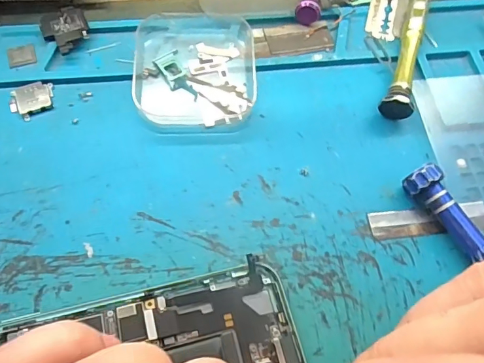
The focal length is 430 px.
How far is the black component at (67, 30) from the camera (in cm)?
24.3
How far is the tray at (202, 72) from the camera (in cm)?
23.4
